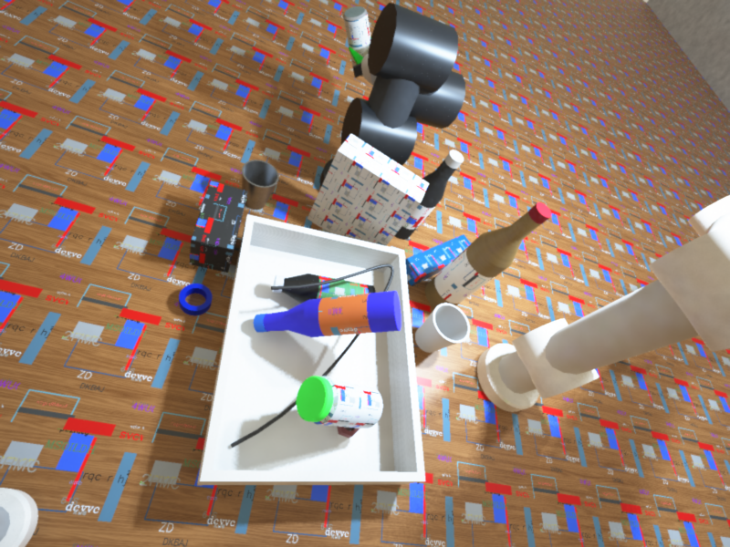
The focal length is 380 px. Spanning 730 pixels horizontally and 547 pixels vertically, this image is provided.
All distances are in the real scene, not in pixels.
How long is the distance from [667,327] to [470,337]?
0.39 meters

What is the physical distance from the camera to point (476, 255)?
2.233 ft

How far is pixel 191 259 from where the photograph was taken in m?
0.63

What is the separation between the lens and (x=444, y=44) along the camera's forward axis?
2.039 feet

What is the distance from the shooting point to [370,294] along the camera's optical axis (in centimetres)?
57.4

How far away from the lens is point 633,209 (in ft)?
4.69

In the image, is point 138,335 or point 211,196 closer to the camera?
point 138,335

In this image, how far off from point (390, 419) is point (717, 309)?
458mm

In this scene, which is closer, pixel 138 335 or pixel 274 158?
pixel 138 335

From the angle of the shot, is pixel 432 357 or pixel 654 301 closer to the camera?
pixel 654 301

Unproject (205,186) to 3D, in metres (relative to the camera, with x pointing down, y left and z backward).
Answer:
(-0.168, 0.306, -0.738)

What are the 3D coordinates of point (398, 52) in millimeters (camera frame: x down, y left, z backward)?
(-348, -52, -604)

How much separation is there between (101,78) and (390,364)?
0.80 meters

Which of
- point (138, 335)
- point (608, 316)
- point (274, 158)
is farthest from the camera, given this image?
point (274, 158)

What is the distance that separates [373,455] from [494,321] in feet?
1.36

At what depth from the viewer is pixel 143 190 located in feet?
2.24

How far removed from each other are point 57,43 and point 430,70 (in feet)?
2.45

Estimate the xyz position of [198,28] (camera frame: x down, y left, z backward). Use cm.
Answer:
(-61.5, 41.8, -96.4)

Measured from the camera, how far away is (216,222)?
2.037ft

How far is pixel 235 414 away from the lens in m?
0.56

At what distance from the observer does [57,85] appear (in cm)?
72.1

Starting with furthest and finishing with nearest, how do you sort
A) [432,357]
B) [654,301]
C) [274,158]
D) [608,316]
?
[274,158]
[432,357]
[608,316]
[654,301]

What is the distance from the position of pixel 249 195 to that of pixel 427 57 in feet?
1.27
